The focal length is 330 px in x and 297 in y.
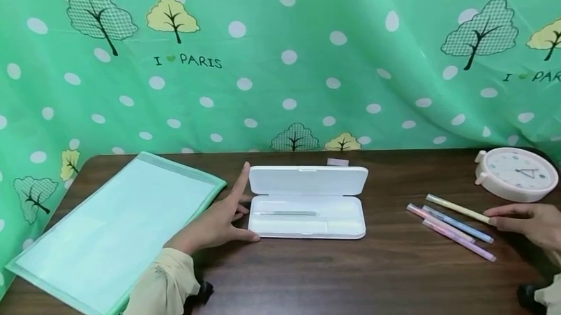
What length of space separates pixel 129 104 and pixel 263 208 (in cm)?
33.9

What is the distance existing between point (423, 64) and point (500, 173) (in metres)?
0.30

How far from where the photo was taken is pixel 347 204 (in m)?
0.59

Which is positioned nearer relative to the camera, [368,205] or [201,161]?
[368,205]

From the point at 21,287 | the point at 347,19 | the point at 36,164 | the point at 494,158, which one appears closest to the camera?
the point at 347,19

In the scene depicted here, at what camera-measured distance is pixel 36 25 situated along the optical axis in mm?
498

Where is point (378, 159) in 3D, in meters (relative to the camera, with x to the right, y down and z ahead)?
(0.206, 0.004, 0.693)

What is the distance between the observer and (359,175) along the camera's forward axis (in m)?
0.57

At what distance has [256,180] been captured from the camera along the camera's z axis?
24.37 inches

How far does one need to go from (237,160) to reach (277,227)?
0.728ft

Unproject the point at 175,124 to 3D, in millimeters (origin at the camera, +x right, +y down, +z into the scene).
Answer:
(-212, -75, 658)

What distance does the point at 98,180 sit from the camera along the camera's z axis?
0.67 m

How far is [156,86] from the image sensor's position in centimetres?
58.3

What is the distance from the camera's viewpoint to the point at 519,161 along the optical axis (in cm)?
64.5

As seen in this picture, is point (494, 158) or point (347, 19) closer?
point (347, 19)

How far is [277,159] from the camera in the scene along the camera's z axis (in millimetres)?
747

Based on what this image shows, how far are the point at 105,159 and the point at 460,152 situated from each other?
0.79m

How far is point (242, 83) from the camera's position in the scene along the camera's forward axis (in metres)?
0.58

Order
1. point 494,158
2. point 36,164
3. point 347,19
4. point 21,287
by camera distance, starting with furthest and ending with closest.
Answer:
point 494,158, point 36,164, point 21,287, point 347,19

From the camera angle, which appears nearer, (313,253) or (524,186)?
(313,253)

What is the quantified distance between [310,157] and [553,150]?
484 mm

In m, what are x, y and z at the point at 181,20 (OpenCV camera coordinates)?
(-0.149, -0.228, 0.494)

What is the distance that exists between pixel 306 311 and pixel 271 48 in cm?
45.3
